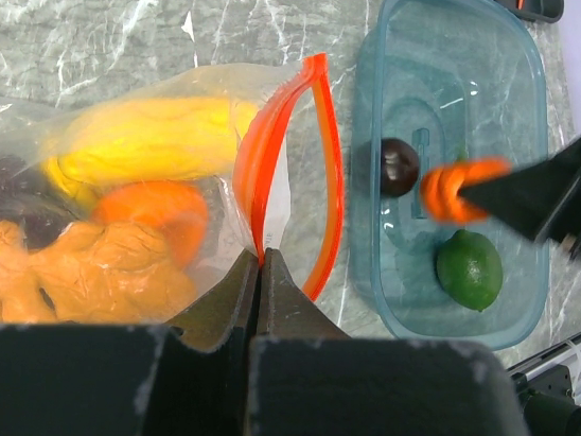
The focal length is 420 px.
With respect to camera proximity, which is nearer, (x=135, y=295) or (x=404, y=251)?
(x=135, y=295)

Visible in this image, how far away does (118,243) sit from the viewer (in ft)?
0.73

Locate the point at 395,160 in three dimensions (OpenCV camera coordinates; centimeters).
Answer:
(10.0, -5.4, 39.3)

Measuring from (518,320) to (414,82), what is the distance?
11.42 inches

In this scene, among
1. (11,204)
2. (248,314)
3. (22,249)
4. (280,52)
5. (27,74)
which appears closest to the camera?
(248,314)

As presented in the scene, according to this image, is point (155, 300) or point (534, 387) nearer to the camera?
point (155, 300)

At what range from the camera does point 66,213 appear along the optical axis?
24.9 centimetres

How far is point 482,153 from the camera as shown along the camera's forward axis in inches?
21.25

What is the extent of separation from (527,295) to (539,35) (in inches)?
16.17

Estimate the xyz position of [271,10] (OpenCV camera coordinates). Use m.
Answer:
(-0.018, -0.205, 0.401)

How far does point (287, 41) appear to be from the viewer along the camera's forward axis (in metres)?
0.41

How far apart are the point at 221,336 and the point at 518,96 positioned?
0.64 metres

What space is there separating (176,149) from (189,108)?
0.03 m

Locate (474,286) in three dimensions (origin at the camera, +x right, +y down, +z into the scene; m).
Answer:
(0.193, 0.072, 0.439)

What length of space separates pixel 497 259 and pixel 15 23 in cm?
49.3

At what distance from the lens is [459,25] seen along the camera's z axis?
517mm

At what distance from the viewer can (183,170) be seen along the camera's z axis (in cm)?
24.8

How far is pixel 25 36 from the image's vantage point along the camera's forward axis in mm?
299

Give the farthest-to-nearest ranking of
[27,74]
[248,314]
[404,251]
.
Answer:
[404,251] → [27,74] → [248,314]

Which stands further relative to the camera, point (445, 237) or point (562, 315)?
point (562, 315)

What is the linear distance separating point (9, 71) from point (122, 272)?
0.626ft

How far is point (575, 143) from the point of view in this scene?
278mm

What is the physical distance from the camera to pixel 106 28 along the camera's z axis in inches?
12.89
